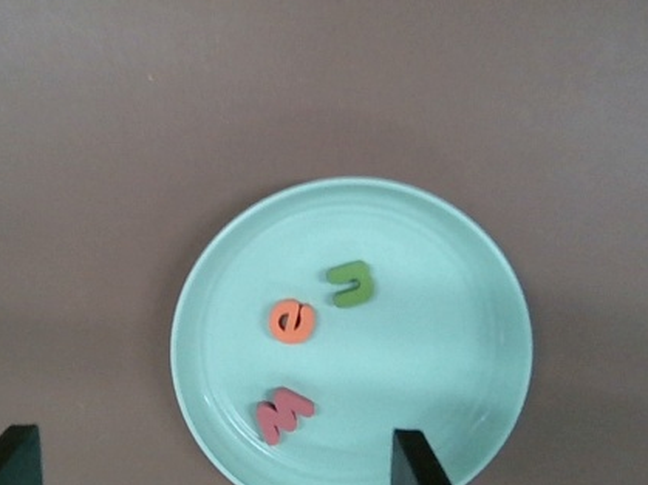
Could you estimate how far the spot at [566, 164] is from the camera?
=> Depth: 35.3 centimeters.
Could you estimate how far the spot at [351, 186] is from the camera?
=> Depth: 32.7 centimeters.
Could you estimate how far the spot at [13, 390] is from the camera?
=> Depth: 35.4 centimeters.
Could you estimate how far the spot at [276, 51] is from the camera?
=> Depth: 33.4 centimeters.
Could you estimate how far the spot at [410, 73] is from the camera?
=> Depth: 34.0 centimeters.
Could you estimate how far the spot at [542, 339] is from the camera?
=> Depth: 36.8 centimeters.
